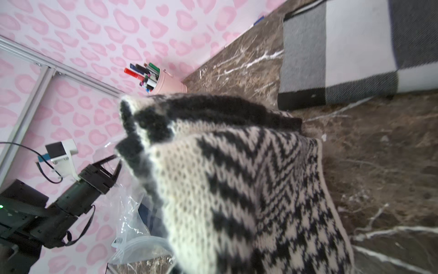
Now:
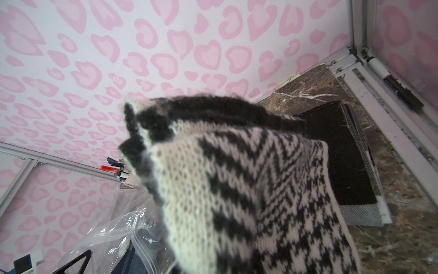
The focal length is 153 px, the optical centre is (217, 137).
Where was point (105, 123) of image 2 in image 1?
[124, 10]
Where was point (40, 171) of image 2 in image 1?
[60, 83]
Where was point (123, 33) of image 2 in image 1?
out of view
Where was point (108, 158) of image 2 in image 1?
[131, 65]
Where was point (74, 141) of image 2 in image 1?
[91, 44]
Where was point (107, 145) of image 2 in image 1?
[127, 53]
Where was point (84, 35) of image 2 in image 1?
out of view
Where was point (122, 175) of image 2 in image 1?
[149, 82]
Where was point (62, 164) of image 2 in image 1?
[81, 78]
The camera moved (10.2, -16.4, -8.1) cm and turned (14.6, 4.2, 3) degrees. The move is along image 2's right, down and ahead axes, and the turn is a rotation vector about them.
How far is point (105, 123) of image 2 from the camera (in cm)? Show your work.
In image 1: (124, 10)
Lens distortion: small, but non-square pixels can throw off triangulation
Depth ≈ 58.6 cm
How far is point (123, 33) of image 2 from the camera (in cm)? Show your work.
In image 1: out of view, so can't triangulate
Depth ≈ 35.2 cm
